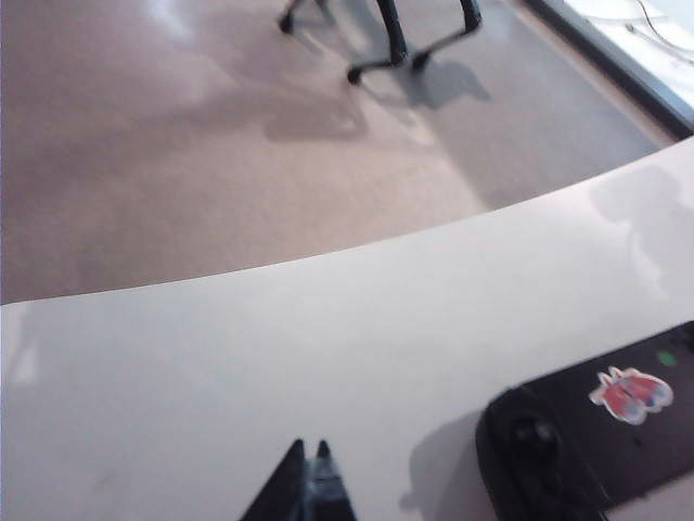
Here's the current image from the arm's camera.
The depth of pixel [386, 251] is 390 millimeters.
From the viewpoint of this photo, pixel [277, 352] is 336 millimeters away.
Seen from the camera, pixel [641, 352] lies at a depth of 318 millimeters.
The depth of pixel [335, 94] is 1614 millimeters.
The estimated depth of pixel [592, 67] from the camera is 1759 millimeters.
